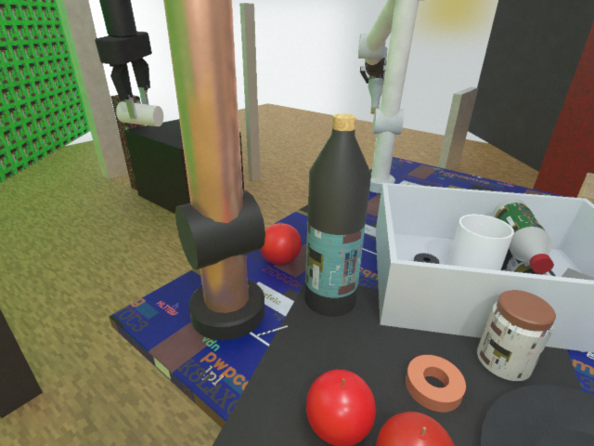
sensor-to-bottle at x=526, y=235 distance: 0.595 m
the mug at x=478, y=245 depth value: 0.596 m
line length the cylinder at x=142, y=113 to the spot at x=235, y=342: 0.544 m
